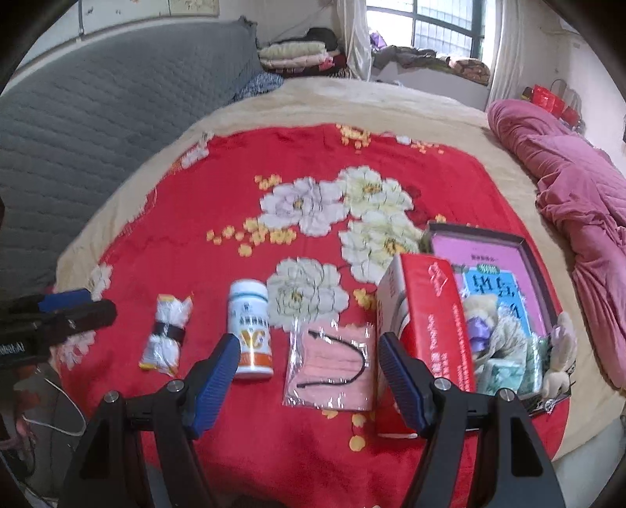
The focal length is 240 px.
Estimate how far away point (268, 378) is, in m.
0.244
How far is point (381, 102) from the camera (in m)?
0.884
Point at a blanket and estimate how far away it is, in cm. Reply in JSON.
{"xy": [188, 242], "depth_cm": 36.8}
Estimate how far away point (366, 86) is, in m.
1.122
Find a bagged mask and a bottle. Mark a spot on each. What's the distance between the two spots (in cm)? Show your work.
Bagged mask: pixel (333, 367), depth ≈ 23.9 cm
Bottle: pixel (252, 332), depth ≈ 24.2 cm
Offset in the image plane ≈ 9.2 cm
Depth offset = 24.2 - 23.9 = 0.3 cm
Straight-line distance = √(offset in the image plane² + depth offset²) = √(9.2² + 0.3²) = 9.2 cm
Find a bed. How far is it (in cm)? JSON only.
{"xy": [313, 102], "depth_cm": 85.7}
